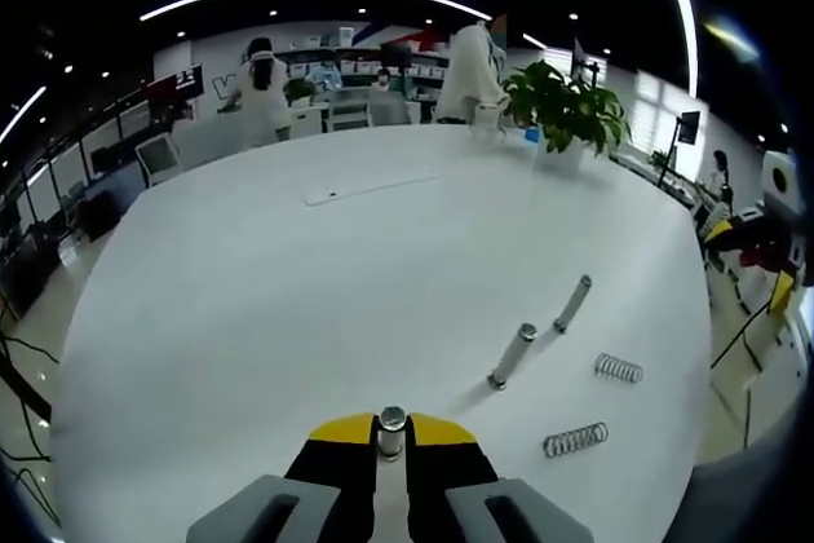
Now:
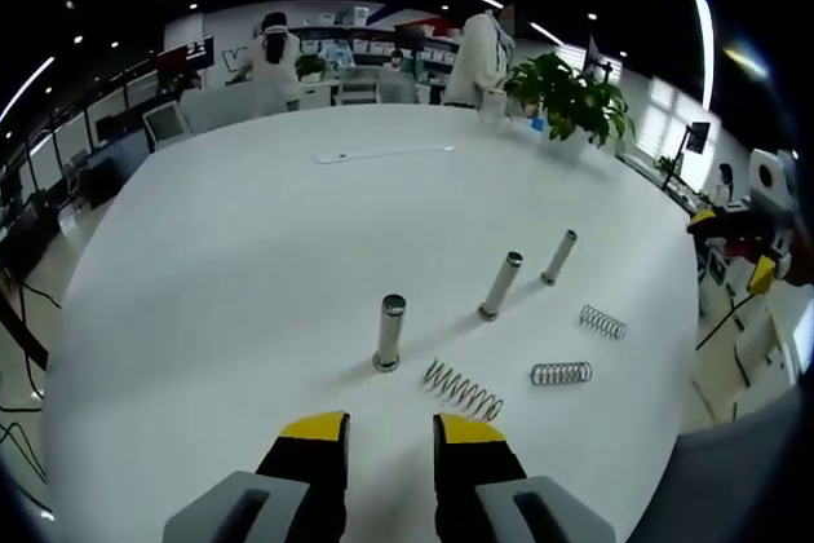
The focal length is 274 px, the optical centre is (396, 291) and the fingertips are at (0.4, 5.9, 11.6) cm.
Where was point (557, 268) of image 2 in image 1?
[570, 316]
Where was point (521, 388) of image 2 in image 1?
[535, 462]
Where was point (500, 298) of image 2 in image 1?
[511, 368]
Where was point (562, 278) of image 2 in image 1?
[574, 322]
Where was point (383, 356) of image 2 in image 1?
[386, 448]
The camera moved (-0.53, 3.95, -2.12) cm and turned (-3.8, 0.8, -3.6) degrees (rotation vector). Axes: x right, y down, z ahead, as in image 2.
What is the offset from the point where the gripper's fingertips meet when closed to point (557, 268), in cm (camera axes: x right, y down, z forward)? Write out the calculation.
In image 1: (570, 316)
Lens distortion: too large to triangulate
Depth: about 22.9 cm
Right of the camera: about 15.5 cm
Down from the camera: about -2.2 cm
Offset = (right, down, depth) - fingertips = (15.5, -2.2, 22.9) - (0.4, 5.9, 11.6) = (15.1, -8.1, 11.3) cm
Between the fingers? no
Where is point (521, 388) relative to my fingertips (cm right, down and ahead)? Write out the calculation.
In image 1: (535, 462)
Lens distortion: too large to triangulate
Depth: about 16.6 cm
Right of the camera: about 8.6 cm
Down from the camera: about 6.7 cm
Offset = (right, down, depth) - fingertips = (8.6, 6.7, 16.6) - (0.4, 5.9, 11.6) = (8.2, 0.8, 5.0) cm
Between the fingers? no
